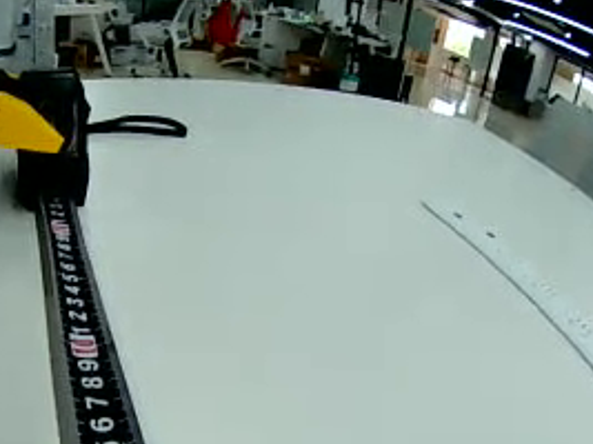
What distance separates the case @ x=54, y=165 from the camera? 259 mm.
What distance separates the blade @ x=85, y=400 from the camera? 137 mm.
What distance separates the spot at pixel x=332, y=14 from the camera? 5723 mm.
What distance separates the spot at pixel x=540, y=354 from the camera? 269 mm.
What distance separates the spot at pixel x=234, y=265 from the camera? 260 mm.
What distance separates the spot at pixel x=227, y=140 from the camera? 456 mm.
